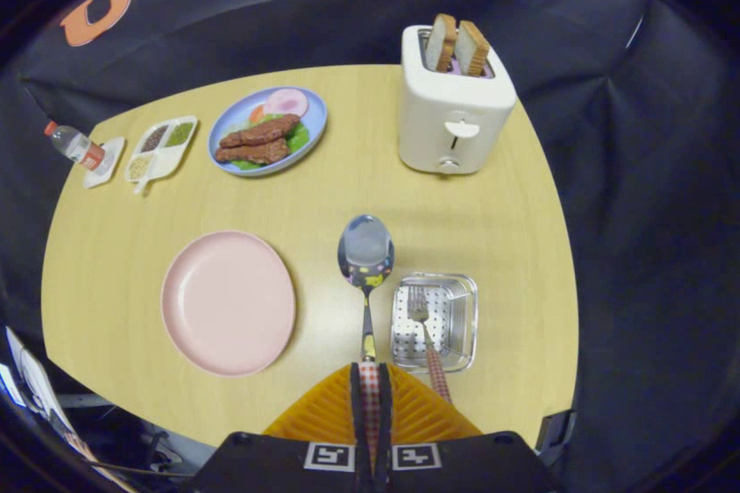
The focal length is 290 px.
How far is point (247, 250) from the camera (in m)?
0.353
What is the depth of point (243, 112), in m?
0.418
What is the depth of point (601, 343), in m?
0.579
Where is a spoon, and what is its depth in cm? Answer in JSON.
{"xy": [366, 261], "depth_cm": 17.5}
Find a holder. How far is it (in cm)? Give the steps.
Location: (460, 309)
Edges: (392, 321), (477, 324)
Size in pixels = √((477 - 392)² + (324 - 321)²) = 85 px
Physical size ≈ 9.9 cm
Distance from the camera = focal length × physical size / size in pixels = 290 × 9.9 / 85 = 33.8 cm
